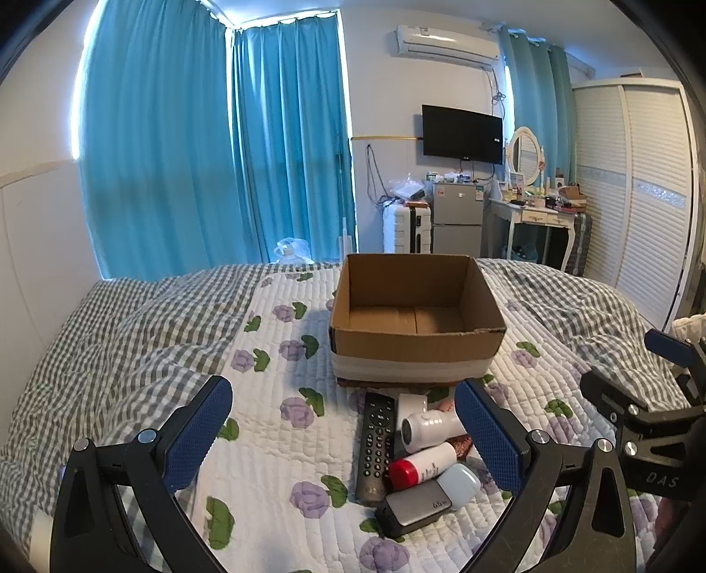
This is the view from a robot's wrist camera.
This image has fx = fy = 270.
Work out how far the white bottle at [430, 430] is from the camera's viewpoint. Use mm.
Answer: 262 mm.
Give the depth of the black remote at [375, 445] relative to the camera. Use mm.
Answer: 283 mm.
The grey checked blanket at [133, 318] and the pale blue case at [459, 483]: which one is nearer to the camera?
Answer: The pale blue case.
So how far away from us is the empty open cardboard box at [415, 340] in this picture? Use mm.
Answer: 293 mm.
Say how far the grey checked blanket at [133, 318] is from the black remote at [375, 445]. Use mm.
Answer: 487 mm.
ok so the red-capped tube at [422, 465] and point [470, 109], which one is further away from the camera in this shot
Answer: Point [470, 109].
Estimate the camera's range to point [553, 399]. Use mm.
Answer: 279 mm.
